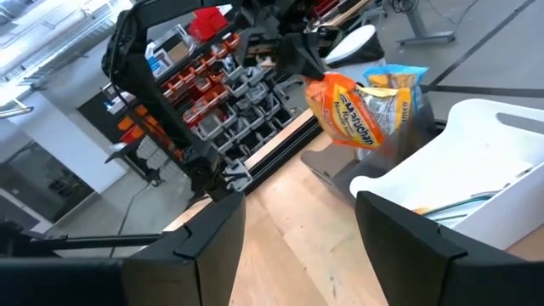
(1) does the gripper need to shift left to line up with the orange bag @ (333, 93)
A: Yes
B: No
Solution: B
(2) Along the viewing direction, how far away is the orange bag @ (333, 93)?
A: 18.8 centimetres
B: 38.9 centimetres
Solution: B
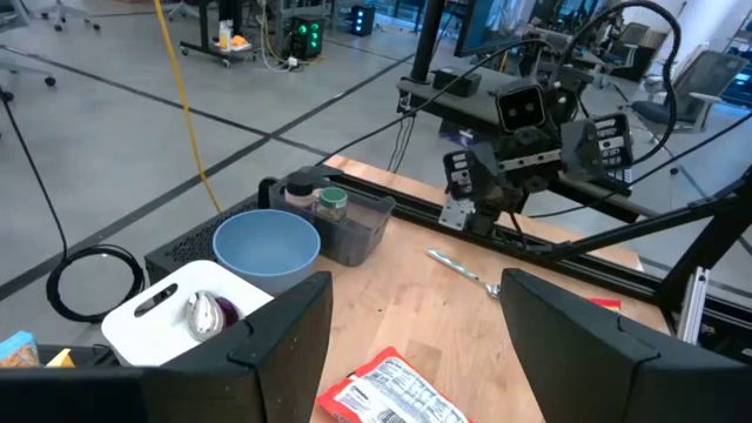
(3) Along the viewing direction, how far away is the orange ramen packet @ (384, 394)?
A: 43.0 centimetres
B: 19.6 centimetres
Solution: A
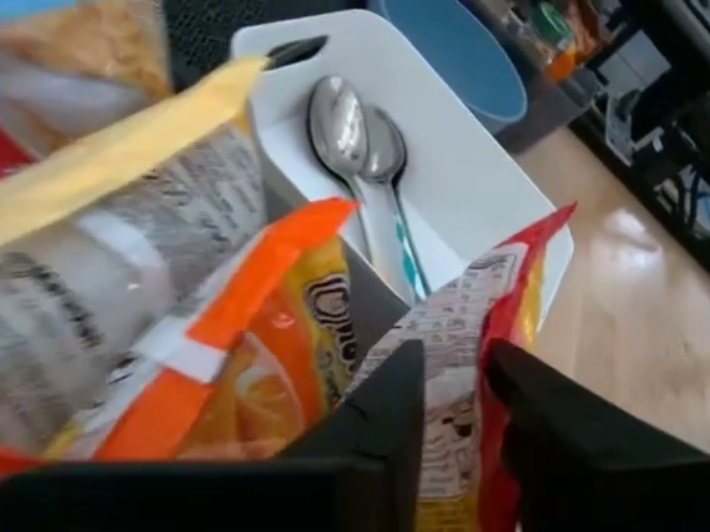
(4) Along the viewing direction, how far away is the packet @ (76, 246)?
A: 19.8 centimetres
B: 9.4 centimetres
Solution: B
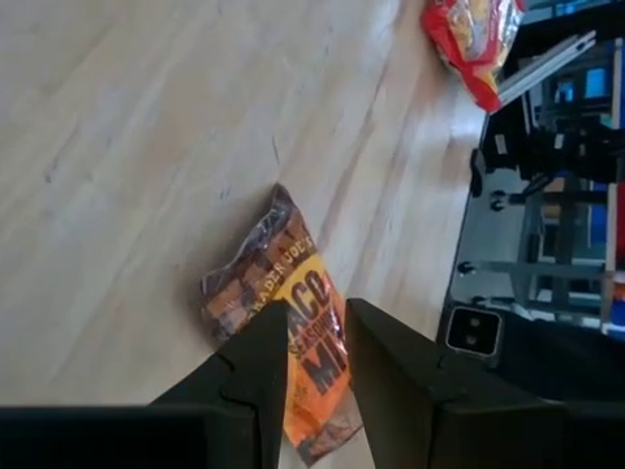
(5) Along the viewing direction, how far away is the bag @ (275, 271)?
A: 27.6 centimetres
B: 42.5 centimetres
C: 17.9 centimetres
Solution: C
